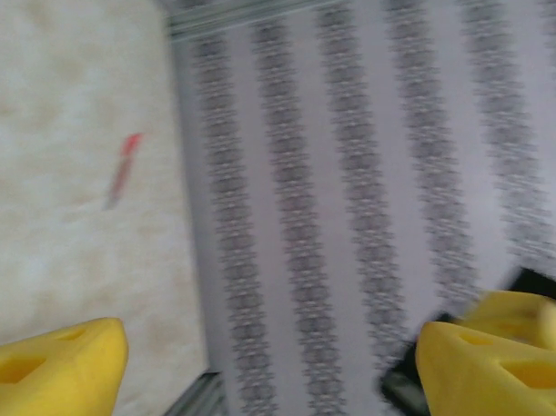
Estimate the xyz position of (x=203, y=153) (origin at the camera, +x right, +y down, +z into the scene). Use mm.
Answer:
(-156, -113, 747)

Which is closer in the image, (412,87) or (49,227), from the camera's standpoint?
(49,227)

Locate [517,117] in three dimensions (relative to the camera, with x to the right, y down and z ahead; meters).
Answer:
(0.436, -0.165, 0.657)

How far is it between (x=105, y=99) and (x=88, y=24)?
0.322 feet

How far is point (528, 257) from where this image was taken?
64.2 centimetres

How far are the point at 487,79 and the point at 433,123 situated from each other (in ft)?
0.407

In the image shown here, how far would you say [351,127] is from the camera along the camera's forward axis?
2.314 ft

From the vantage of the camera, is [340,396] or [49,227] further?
[340,396]

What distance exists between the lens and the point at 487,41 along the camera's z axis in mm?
673

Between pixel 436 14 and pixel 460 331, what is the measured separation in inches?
30.52

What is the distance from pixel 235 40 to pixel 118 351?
30.45 inches

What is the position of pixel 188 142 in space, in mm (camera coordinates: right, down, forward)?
(-188, -139, 751)

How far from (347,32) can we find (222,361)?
2.312 ft

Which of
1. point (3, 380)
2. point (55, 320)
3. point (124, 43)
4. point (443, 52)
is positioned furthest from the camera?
point (443, 52)

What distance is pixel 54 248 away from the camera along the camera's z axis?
0.339 m

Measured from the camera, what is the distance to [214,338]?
0.714 metres

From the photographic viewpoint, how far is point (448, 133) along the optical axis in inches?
26.60

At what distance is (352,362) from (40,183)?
23.43 inches

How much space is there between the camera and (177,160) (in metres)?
0.675

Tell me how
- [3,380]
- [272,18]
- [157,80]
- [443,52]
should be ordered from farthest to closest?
[272,18] > [443,52] > [157,80] > [3,380]

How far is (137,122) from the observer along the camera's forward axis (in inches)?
21.41

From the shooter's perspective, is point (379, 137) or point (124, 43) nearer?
point (124, 43)

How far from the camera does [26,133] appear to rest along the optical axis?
32.7 centimetres
